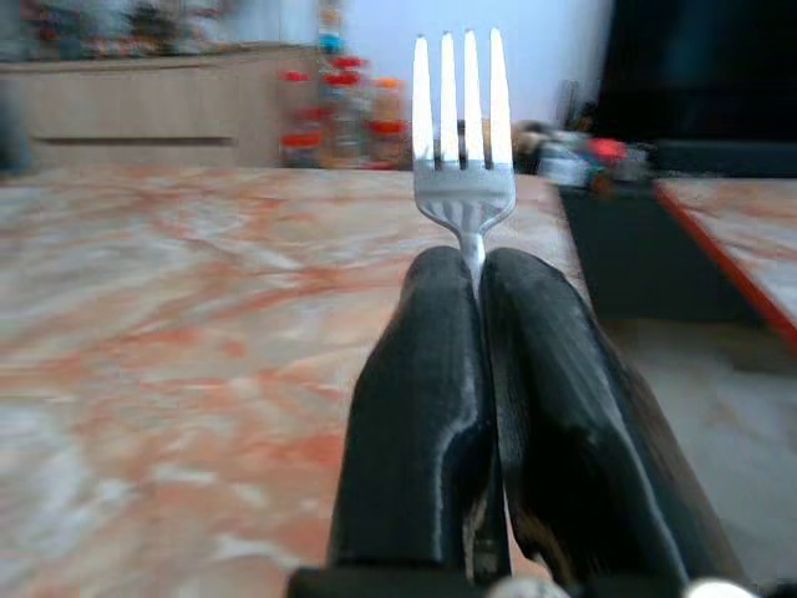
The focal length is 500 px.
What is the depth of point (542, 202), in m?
0.658
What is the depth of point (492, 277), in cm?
8.6
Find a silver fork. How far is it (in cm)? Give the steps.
Location: (468, 198)
Edge pixels: (413, 169), (513, 163)
Span in the image = √((513 - 413)² + (169 - 163)²) = 100 px
Physical span ≈ 2.4 cm
Distance = focal length × physical span / span in the image = 500 × 2.4 / 100 = 12.0 cm
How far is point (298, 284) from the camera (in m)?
0.455
